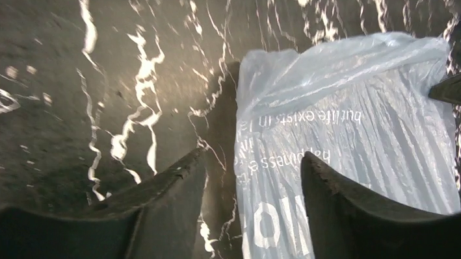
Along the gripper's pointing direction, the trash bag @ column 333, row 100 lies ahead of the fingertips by 103 mm.
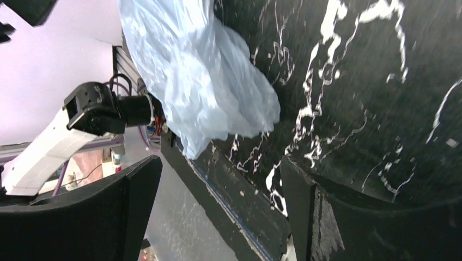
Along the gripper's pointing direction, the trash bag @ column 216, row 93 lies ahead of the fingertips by 44 mm.
